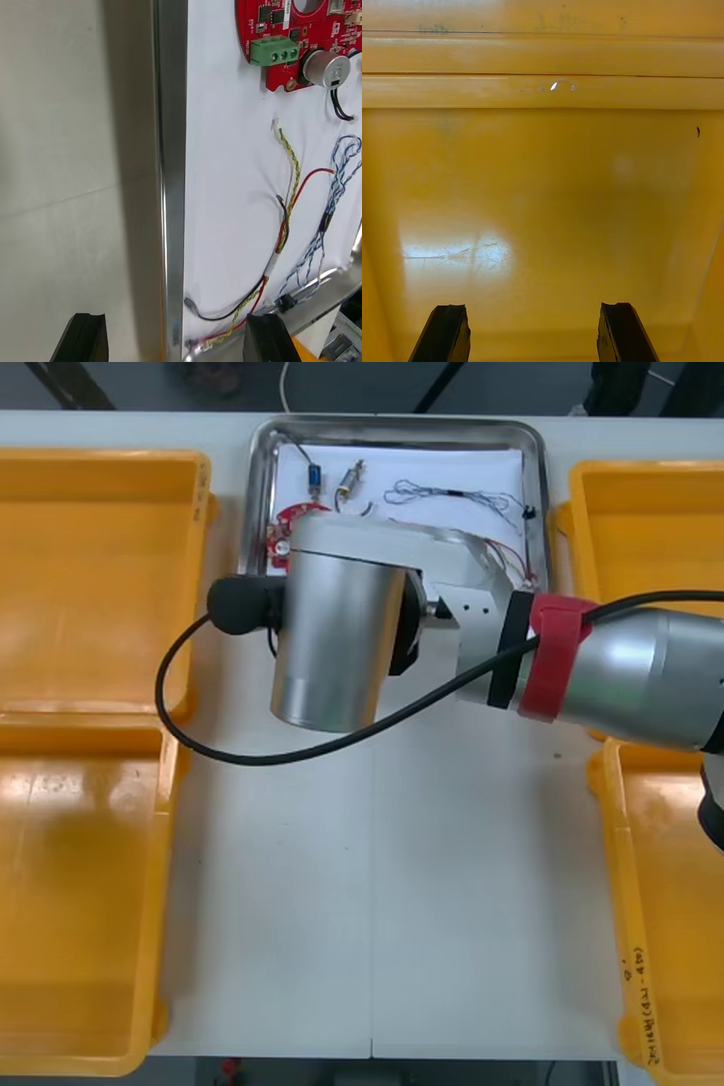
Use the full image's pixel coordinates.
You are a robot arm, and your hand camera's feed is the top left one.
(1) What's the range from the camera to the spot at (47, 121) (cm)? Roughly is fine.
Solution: 12
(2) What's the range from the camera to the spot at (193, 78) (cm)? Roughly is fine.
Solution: 14
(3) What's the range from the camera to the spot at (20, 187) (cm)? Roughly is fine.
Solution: 12
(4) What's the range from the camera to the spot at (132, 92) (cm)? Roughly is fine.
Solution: 13
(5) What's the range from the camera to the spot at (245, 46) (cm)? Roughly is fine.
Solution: 14
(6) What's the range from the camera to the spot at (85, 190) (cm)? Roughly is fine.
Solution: 14
